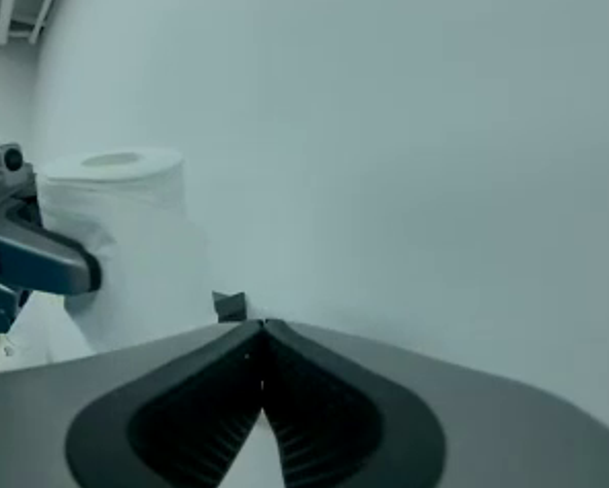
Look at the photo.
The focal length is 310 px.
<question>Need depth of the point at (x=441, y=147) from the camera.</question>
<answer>22.2cm.</answer>
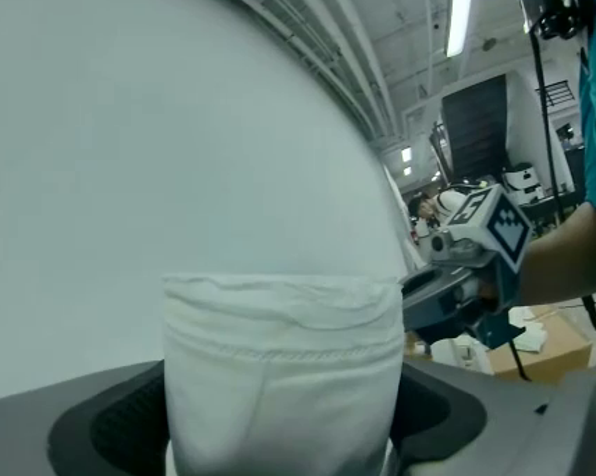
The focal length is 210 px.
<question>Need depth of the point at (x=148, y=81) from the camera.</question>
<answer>26.0cm.</answer>
